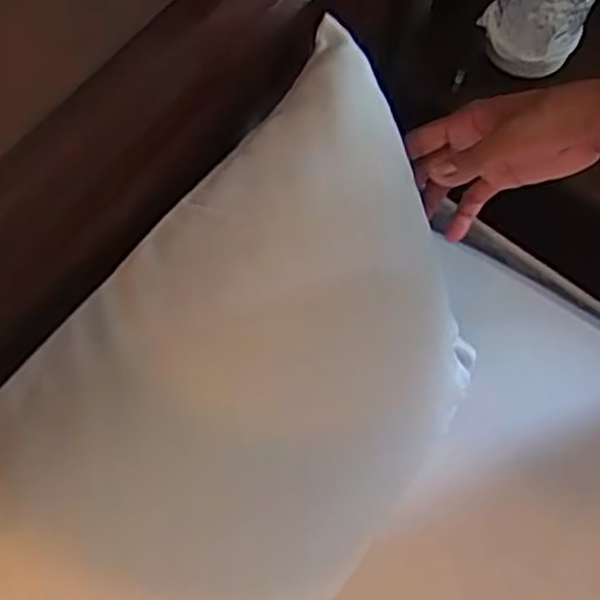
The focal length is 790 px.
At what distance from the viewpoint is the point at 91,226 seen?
0.41 meters

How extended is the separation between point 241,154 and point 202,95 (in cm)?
4.5

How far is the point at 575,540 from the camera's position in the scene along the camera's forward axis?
2.279 feet

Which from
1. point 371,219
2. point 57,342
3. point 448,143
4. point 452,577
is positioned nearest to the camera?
point 57,342

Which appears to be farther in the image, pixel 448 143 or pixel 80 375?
pixel 448 143

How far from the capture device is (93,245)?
428 millimetres

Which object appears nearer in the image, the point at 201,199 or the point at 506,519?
the point at 201,199

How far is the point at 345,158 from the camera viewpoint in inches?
17.95

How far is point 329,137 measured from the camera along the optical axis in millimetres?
454

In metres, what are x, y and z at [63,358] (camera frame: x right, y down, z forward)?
(-0.121, 0.030, 0.398)

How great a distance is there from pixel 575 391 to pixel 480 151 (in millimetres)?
313

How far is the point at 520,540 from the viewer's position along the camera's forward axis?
686mm

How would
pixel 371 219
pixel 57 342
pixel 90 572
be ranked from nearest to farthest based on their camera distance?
1. pixel 90 572
2. pixel 57 342
3. pixel 371 219

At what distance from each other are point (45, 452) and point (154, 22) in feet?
0.66

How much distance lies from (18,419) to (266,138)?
20.5cm

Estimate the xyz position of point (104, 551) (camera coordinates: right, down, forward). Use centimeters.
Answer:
(-9.0, 11.6, 36.5)

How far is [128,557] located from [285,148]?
232 millimetres

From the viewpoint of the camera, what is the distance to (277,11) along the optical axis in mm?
445

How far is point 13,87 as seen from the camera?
276 millimetres

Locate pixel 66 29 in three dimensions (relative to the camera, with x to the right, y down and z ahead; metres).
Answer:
(-0.088, -0.102, 0.288)

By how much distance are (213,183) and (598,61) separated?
65.4 cm

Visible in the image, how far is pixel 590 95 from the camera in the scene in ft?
1.64
